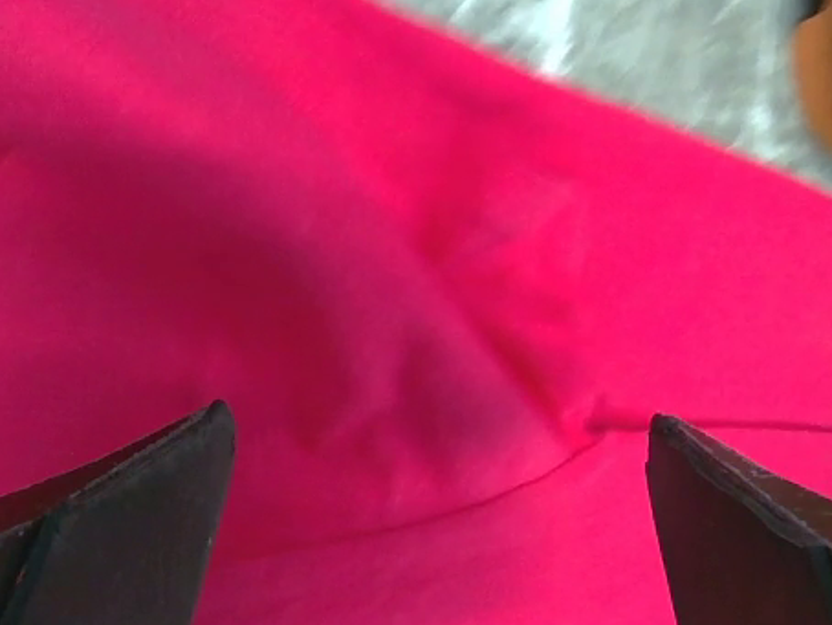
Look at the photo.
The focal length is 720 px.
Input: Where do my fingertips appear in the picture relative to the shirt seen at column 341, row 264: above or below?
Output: below
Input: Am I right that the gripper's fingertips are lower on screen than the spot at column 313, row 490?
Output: no
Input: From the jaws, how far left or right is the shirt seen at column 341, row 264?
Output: 0.027 metres to the left
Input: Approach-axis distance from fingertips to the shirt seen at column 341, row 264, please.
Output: 0.052 metres
